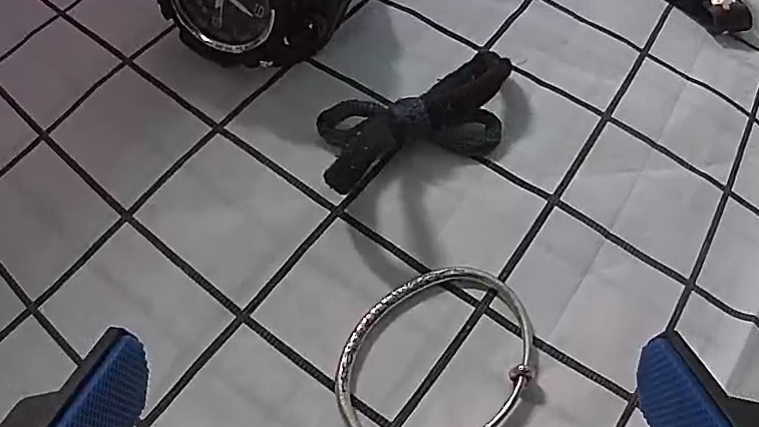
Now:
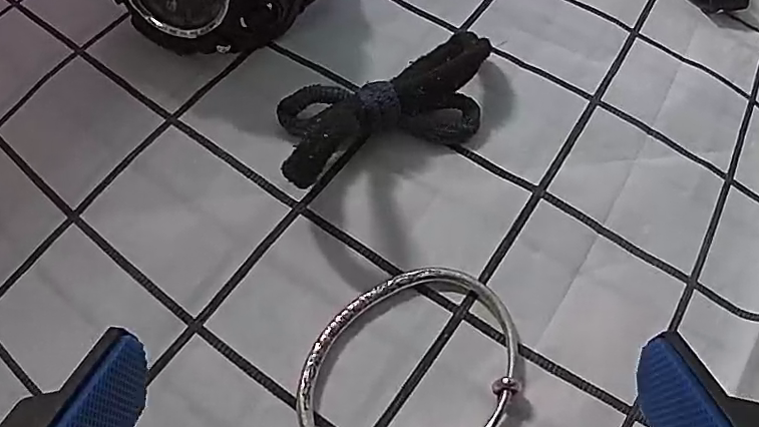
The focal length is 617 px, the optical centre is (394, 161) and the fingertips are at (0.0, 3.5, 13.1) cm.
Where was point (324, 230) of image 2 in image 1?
[360, 232]
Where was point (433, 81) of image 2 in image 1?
[459, 98]
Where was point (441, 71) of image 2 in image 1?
[467, 88]
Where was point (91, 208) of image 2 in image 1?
[144, 209]
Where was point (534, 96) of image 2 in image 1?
[551, 112]
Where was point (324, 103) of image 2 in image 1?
[360, 117]
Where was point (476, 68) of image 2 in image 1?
[498, 86]
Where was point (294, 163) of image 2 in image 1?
[335, 172]
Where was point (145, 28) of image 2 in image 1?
[192, 42]
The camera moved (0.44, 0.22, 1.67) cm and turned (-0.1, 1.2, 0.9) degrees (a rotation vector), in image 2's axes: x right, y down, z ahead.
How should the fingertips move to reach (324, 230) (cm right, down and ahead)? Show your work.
In image 1: (360, 232)
Lens distortion: small
Corrected for the turn = (360, 232) rotated by (0.1, -1.2, -0.9) degrees = (348, 232)
Shift in x = 348 - 324 = 24 px
Pixels from centre = 348 - 394 = -46 px
Depth = (focal length · move right - pixels from centre · move ahead) / shift = (617 · 0.44 - (-46) · 1.67) / 24 = (271.48 - (-76.82)) / 24 = 348.3 / 24 = 14.5 cm
Right of the camera = (x - centre x) · depth / focal length = (324 - 394) · 14.5 / 617 = -1.6 cm
Down from the camera = (y - centre y) · depth / focal length = (230 - 161) · 14.5 / 617 = 1.6 cm
From the fingertips = (right, down, depth) - fingertips = (-1.6, 1.6, 14.5) - (0.0, 3.5, 13.1) = (-1.6, -1.9, 1.4) cm
Is that point where the fingertips would close? no
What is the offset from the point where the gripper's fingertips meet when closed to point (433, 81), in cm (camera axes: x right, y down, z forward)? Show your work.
In image 1: (459, 98)
Lens distortion: small
Corrected for the turn = (459, 98) rotated by (0.1, -1.2, -0.9) degrees = (445, 96)
Shift in y = 96 - 81 = 15 px
Pixels from centre = 96 - 161 = -65 px
Depth = (focal length · move down - pixels from centre · move ahead) / shift = (617 · 0.22 - (-65) · 1.67) / 15 = (135.74 - (-108.55)) / 15 = 244.29 / 15 = 16.3 cm
Right of the camera = (x - centre x) · depth / focal length = (433 - 394) · 16.3 / 617 = 1.0 cm
Down from the camera = (y - centre y) · depth / focal length = (81 - 161) · 16.3 / 617 = -2.1 cm
From the fingertips = (right, down, depth) - fingertips = (1.0, -2.1, 16.3) - (0.0, 3.5, 13.1) = (1.0, -5.6, 3.2) cm
Is that point where the fingertips would close? no
